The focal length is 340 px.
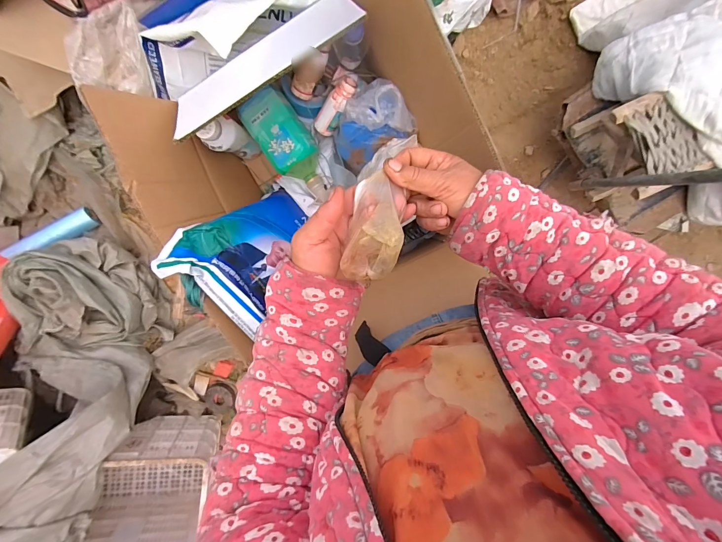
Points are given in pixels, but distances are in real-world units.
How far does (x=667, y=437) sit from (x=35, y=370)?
5.144ft

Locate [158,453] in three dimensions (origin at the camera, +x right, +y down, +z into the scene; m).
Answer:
(-0.664, 0.598, 1.108)

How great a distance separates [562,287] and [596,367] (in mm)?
108

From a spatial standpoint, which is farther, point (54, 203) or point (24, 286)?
point (54, 203)

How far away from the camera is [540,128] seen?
1.18 m

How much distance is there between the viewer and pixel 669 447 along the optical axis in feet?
0.57

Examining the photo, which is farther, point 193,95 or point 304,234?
point 193,95

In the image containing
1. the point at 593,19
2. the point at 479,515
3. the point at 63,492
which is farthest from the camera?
the point at 593,19

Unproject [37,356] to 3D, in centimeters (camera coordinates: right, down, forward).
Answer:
(-107.6, 28.3, 112.7)

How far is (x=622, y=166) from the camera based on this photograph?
0.89 metres

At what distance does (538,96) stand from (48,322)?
1.79m

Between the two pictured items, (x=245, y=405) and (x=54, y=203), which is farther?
(x=54, y=203)

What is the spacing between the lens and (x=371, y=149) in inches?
24.32

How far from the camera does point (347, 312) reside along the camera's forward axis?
347 mm

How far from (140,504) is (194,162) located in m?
1.36

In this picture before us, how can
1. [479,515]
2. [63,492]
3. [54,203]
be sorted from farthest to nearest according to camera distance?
[54,203] > [63,492] > [479,515]

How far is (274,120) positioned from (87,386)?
1132 millimetres

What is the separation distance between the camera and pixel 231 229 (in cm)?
54.3

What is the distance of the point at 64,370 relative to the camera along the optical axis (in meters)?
1.14

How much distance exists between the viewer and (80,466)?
0.97 m

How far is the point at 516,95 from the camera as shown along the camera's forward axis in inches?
45.32

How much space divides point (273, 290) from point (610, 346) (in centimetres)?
27.9

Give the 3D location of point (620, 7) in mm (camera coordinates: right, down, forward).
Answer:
(801, -815, 1047)
